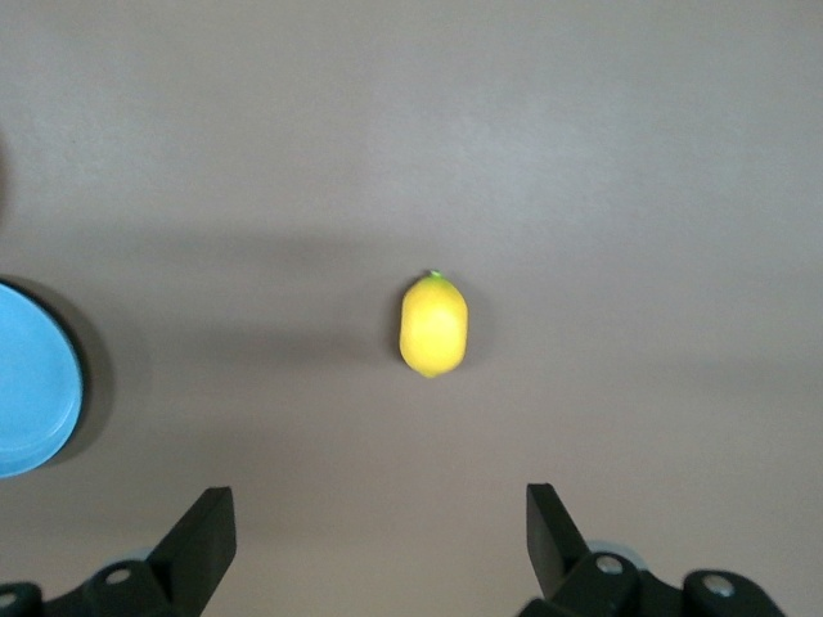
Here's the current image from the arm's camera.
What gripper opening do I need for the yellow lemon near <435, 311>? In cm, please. ~5.4 cm.
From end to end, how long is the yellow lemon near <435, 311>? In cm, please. ~9.0 cm.
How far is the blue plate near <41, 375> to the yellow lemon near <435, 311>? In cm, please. ~37.6 cm.
